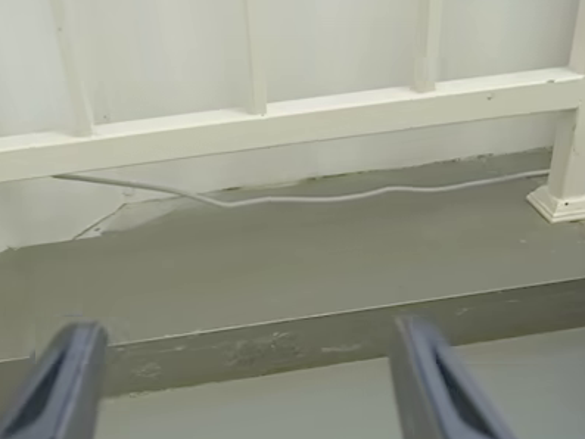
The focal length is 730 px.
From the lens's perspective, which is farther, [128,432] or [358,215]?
[358,215]

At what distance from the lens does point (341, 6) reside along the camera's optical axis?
3.340 feet

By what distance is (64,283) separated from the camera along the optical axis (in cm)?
86.4

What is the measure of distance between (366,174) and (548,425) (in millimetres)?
470

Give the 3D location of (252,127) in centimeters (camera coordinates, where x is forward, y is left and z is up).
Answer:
(81.0, 4.5, 10.0)

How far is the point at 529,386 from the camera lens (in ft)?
2.575

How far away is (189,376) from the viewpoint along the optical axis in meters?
0.791

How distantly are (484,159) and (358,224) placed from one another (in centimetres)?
26.1

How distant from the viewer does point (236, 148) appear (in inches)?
32.04

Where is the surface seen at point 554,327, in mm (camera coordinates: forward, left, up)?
(863, -304, -127)

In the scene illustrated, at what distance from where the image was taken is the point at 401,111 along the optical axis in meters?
0.836

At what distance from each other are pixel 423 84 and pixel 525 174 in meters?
0.296

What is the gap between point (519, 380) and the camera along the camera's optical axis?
79.3cm

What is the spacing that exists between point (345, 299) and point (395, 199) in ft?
0.813

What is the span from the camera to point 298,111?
32.23 inches

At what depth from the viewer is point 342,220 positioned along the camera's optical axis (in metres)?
0.972

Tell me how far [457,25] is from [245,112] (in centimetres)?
38.6

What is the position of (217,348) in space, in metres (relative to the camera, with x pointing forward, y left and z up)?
(0.782, 0.082, -0.141)

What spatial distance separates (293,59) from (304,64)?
16 millimetres

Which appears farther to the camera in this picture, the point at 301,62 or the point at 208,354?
the point at 301,62
